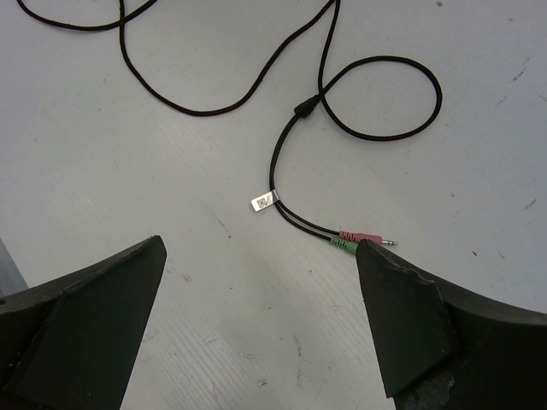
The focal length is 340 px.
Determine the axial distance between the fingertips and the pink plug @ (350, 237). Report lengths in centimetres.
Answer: 7.4cm from the fingertips.
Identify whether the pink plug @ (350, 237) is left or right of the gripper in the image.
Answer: Right, I think.
